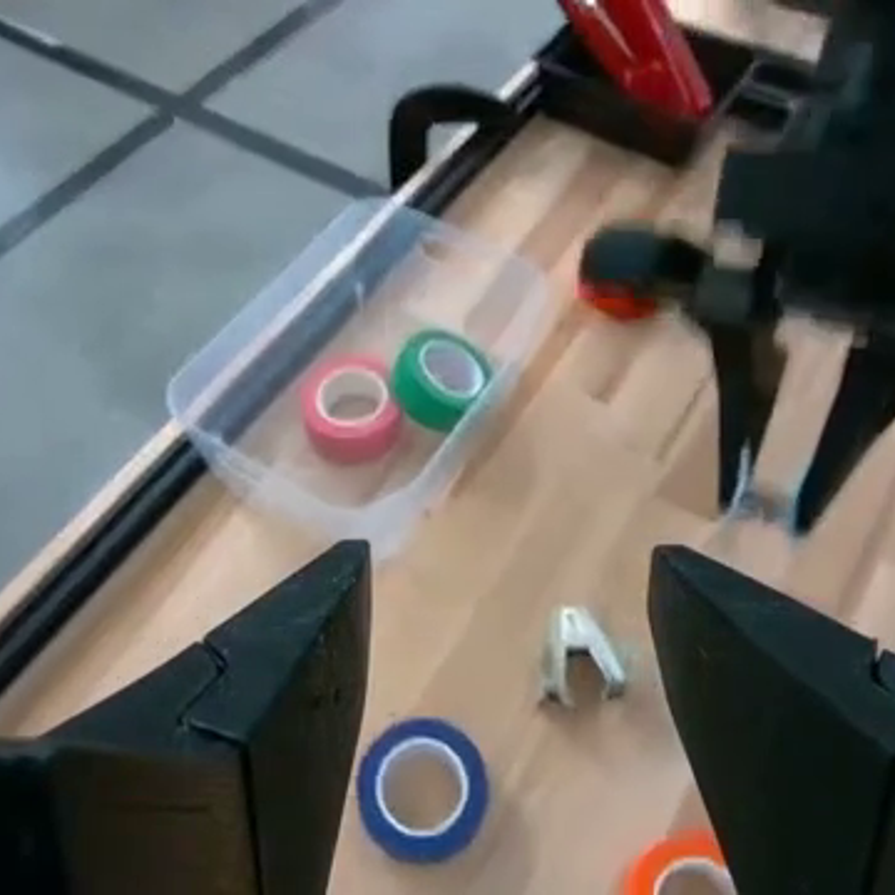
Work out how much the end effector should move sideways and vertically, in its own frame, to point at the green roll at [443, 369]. The gripper should go 1.0 centimetres to the left and 6.2 centimetres down.
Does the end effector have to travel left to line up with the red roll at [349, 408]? yes
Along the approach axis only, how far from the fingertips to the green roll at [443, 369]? About 37.6 centimetres along the axis.
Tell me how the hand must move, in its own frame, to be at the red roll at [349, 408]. Measured from the fingertips in the tool frame, the red roll at [349, 408] lies 6.8 centimetres to the left, 8.8 centimetres down and 38.0 centimetres forward.
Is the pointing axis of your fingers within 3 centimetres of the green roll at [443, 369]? no
